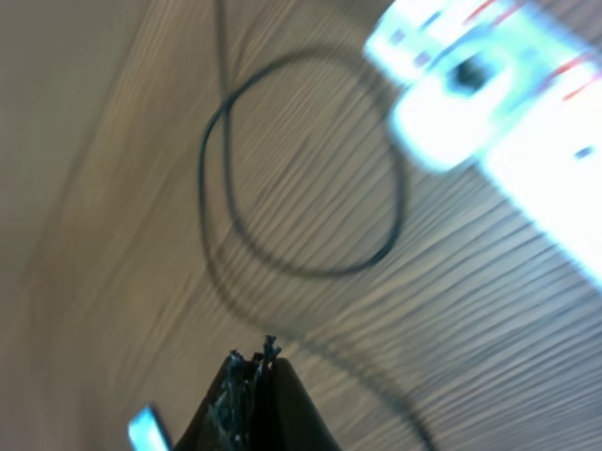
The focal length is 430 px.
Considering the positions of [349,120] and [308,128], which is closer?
[349,120]

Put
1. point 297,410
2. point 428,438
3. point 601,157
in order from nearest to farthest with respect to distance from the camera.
point 297,410 < point 601,157 < point 428,438

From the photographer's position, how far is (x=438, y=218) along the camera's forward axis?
28.6 cm

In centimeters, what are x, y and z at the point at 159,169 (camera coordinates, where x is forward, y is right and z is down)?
(46.0, -15.5, -6.1)

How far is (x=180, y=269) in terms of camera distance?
17.77 inches

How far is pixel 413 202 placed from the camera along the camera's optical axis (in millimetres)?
294

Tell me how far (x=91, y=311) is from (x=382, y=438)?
0.44 m

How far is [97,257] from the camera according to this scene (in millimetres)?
559

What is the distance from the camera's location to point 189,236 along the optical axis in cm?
43.8

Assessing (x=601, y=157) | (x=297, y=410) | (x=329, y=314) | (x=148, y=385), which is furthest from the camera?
(x=148, y=385)

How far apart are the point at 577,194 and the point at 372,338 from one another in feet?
0.54

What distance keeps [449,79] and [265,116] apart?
0.593 ft

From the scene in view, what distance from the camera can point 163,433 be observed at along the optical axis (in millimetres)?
494

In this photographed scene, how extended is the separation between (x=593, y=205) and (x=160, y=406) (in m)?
0.47

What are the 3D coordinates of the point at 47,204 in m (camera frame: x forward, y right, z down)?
(0.612, -0.378, -0.032)

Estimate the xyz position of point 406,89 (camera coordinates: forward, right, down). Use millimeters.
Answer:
(263, 63, -81)

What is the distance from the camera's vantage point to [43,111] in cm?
48.3

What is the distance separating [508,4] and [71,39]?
16.16 inches

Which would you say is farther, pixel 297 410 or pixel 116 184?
pixel 116 184

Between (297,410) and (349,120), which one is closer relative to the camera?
(297,410)

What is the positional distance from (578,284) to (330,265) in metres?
0.16

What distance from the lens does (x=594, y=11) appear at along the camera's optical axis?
228 millimetres

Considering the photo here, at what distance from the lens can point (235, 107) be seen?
384mm
